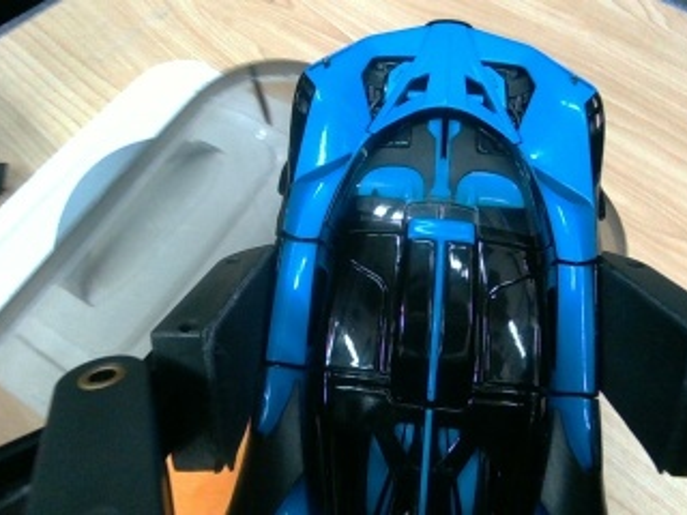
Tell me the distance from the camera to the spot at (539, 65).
9.2 centimeters
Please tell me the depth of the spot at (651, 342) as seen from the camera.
7.0 centimeters
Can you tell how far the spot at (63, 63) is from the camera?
38.6 centimeters
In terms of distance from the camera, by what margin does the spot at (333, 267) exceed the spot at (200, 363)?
2.2 centimeters
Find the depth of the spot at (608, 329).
8.1 centimeters
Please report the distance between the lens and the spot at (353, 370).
8.2 centimeters
